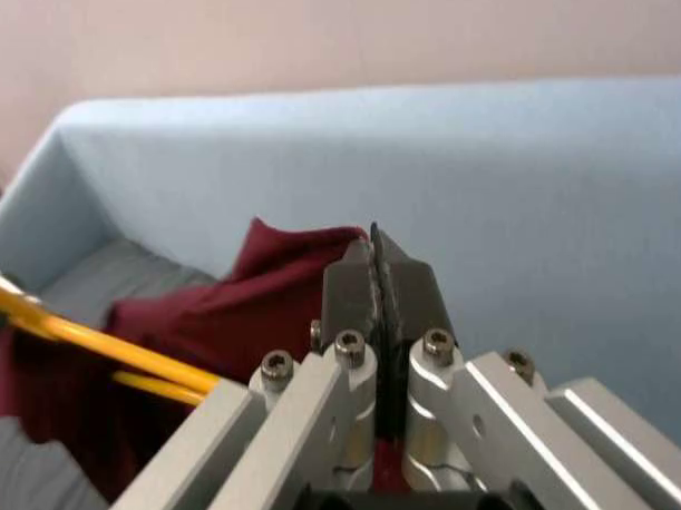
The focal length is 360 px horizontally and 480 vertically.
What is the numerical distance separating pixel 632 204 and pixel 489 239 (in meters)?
0.164

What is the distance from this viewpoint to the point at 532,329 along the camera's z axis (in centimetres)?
54.2

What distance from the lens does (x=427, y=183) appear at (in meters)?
0.545

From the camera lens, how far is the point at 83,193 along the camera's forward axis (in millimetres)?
1244

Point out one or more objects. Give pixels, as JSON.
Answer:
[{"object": "shirt", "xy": [262, 291]}]

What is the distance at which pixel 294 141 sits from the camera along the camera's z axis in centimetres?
66.6

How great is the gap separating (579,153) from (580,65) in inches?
3.85

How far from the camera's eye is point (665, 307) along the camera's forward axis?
41.9cm

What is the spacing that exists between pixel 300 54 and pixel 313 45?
0.113ft

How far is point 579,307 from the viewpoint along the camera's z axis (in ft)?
1.585

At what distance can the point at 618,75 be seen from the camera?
1.450 feet

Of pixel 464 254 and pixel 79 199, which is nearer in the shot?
pixel 464 254

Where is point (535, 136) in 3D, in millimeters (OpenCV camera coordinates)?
(243, -111, 453)

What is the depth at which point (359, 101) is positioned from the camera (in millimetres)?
600

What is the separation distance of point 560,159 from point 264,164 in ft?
1.637

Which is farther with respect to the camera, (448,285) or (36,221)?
(36,221)

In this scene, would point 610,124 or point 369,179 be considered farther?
point 369,179

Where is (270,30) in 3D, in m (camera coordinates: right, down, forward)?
(-0.127, -0.306, 0.658)
